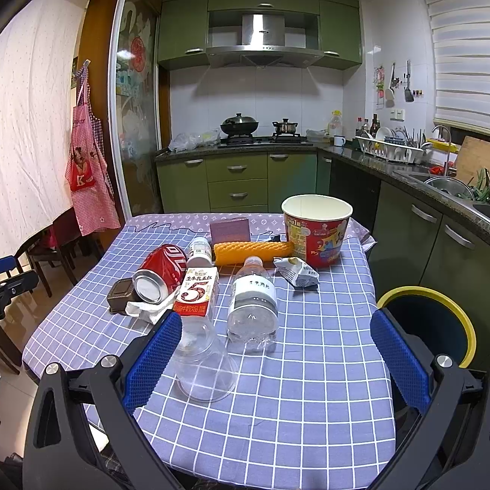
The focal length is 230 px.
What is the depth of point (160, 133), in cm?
162.6
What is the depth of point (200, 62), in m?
1.473
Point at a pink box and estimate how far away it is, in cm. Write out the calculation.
Position in the image: (236, 228)
Edge pixels: (210, 232), (249, 228)
Size in the image = sqrt((249 - 210)^2 + (232 - 228)^2) = 39 px
True size ≈ 7.6 cm
Depth = focal length * true size / size in the image = 230 * 7.6 / 39 = 44.8 cm
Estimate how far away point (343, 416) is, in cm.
19.3
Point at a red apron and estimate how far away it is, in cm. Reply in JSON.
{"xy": [87, 177], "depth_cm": 90.0}
